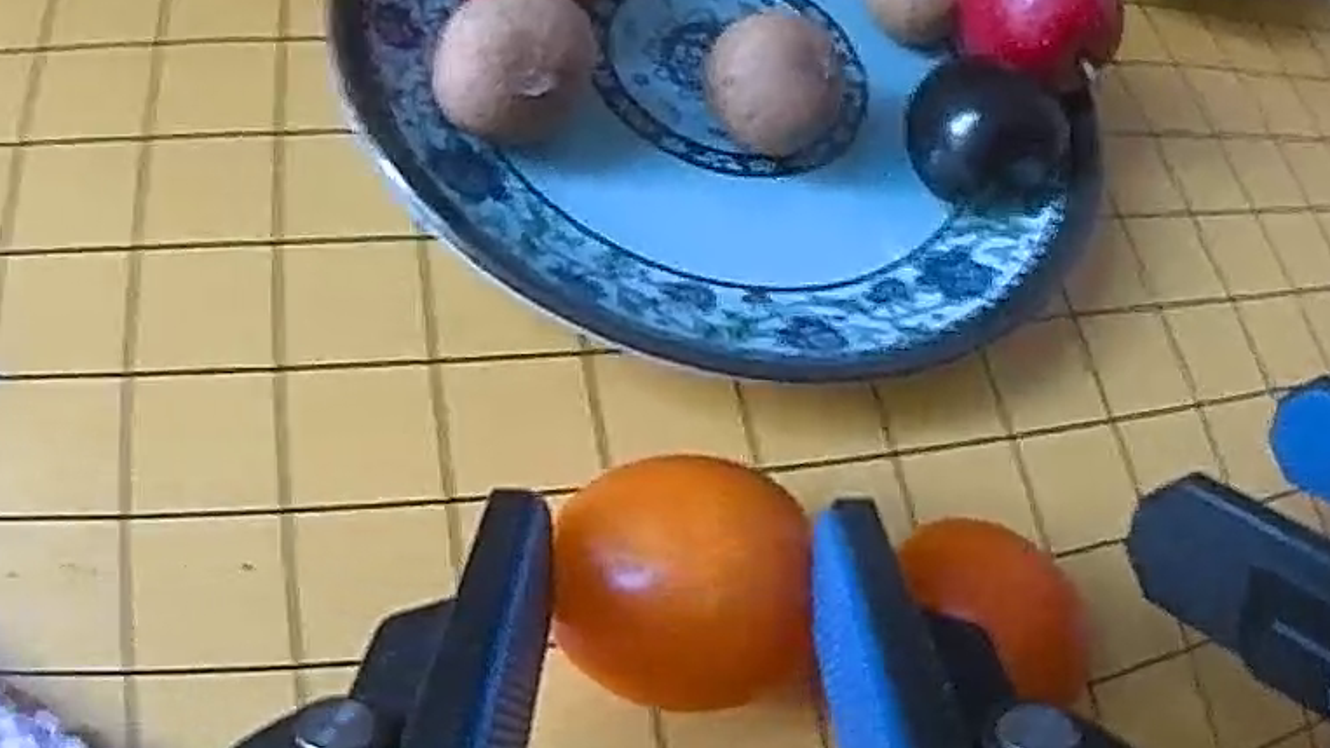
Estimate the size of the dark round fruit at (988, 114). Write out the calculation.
Actual size ~ 2.6 cm
Edge pixels: (988, 60), (988, 206)
Size in pixels = 206 - 60 = 146 px
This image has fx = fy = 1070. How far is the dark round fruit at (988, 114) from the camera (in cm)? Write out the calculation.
Distance from the camera = focal length * actual size / size in pixels = 1070 * 2.6 / 146 = 19.1 cm
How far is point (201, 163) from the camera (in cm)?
16.7
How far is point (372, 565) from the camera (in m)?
0.139
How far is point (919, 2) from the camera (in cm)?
20.6
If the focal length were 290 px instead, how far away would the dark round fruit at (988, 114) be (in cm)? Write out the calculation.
Distance from the camera = focal length * actual size / size in pixels = 290 * 2.6 / 146 = 5.2 cm
